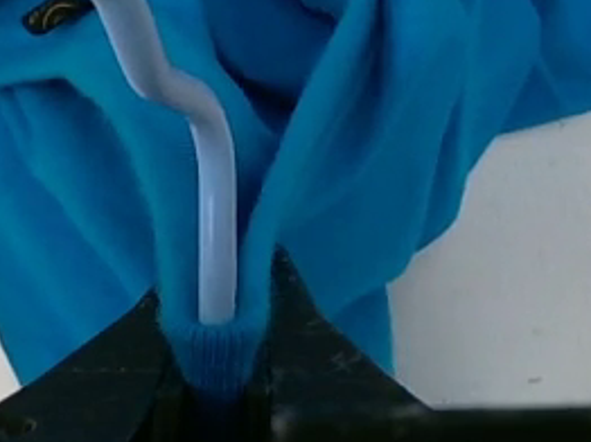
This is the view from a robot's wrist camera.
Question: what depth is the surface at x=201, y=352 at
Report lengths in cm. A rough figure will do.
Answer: Its depth is about 10 cm.

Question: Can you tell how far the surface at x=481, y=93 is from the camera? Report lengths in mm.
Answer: I'd estimate 227 mm.

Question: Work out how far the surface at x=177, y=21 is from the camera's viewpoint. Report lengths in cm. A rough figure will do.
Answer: Looks like 18 cm.

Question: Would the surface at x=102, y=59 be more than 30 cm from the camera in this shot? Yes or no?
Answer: No

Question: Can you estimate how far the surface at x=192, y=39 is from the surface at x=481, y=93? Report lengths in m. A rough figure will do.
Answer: 0.09 m or so.

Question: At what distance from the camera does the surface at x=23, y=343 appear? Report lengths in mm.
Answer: It's 243 mm away.

